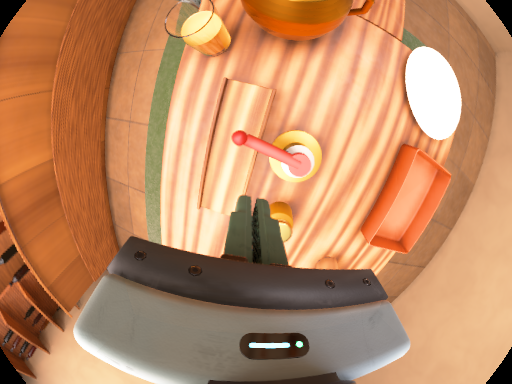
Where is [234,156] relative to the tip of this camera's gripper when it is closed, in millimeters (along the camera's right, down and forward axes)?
(-35, -77, 168)

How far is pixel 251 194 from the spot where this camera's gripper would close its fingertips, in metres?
0.204

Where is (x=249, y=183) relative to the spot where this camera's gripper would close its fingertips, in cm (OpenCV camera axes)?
(-0.9, -2.9, 19.5)

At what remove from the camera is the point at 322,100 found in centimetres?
26.9

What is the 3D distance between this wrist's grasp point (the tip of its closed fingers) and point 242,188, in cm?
19.5

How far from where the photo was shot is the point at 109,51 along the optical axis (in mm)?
710

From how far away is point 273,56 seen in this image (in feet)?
0.810

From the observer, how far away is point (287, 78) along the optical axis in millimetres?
261

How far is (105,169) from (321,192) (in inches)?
68.58

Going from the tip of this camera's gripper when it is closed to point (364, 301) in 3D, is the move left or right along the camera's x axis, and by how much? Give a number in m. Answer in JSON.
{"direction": "right", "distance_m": 0.046}

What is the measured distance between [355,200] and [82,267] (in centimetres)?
207.8

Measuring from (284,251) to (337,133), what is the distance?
0.273 metres

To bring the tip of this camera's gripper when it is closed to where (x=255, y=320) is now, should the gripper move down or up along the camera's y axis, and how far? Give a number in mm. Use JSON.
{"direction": "down", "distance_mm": 23}

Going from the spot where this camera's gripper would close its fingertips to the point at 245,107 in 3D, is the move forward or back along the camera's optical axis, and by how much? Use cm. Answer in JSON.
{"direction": "forward", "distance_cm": 13.1}

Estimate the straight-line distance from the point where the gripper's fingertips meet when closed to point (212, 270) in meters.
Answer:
0.098

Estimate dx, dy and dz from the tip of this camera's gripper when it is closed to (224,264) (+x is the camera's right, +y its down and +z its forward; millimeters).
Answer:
(-7, 13, -92)

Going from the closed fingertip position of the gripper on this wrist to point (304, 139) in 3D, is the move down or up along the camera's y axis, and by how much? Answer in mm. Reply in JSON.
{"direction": "up", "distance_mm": 101}

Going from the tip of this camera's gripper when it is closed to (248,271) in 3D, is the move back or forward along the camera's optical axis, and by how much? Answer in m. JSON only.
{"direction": "back", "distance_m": 0.093}

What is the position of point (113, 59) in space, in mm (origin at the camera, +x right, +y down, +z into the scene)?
(-1100, -1023, 804)

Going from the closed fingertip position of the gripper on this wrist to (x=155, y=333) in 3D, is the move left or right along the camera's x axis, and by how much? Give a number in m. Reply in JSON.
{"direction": "left", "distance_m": 0.021}
